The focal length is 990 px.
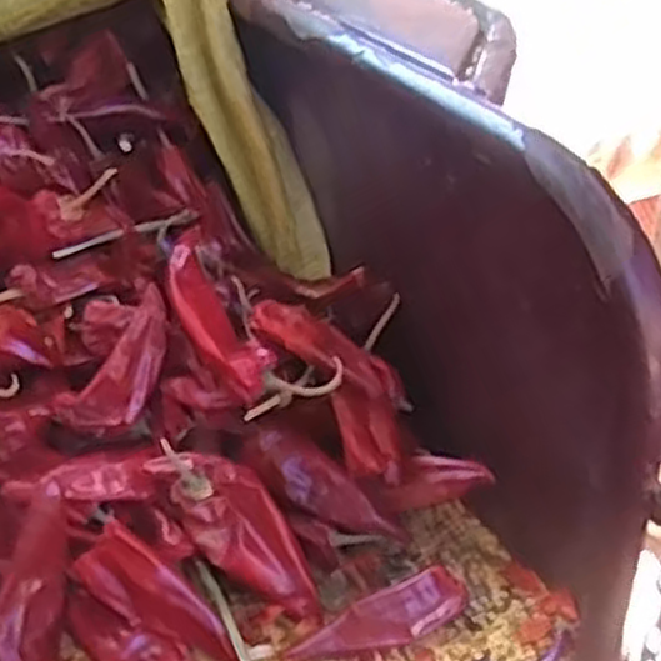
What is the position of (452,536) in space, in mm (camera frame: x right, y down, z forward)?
(62, 105, 500)

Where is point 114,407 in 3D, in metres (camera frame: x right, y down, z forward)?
(-0.102, 0.037, 0.468)

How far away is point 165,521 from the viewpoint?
0.451 metres

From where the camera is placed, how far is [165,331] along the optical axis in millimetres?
478

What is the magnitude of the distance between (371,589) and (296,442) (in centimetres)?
7.8

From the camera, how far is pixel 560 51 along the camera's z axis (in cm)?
110.9

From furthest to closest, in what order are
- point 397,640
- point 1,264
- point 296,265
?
point 296,265, point 1,264, point 397,640

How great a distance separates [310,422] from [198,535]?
0.084 m

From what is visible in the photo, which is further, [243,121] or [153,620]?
[243,121]

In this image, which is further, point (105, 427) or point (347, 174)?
point (347, 174)

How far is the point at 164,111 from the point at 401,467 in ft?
0.943

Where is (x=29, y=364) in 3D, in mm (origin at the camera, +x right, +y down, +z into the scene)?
(-147, 17, 487)

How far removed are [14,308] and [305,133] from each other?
183 millimetres

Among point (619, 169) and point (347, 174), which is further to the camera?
point (619, 169)

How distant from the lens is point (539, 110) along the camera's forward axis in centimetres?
111.2

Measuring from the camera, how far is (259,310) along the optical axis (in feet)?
1.601

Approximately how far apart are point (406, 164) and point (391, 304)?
77 mm

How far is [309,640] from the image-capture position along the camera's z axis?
1.449ft

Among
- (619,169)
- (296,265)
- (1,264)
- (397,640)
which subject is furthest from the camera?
(619,169)

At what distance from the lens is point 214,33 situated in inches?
20.91

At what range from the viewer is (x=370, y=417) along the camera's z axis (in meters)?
0.480

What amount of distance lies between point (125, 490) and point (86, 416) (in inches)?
1.58

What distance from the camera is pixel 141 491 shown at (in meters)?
0.455
